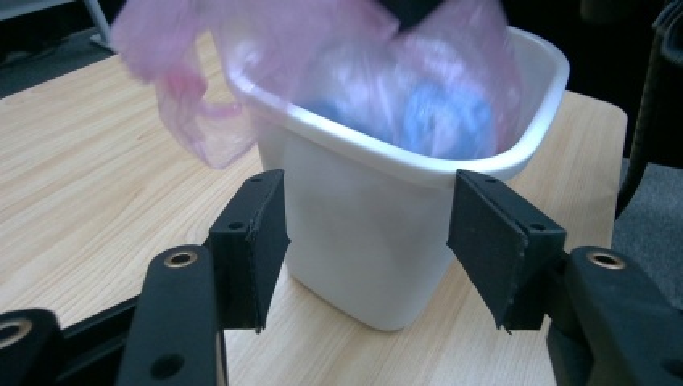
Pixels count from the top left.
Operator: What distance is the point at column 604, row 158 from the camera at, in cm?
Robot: The point at column 604, row 158 sits about 35.5 cm away.
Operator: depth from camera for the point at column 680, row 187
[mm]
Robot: 1258 mm.
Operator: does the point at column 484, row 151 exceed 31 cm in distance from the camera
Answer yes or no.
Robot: no
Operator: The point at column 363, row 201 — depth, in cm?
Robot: Somewhere near 14.8 cm.
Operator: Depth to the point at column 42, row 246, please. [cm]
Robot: Close to 25.7 cm.
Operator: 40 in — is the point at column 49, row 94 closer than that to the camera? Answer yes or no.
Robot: yes
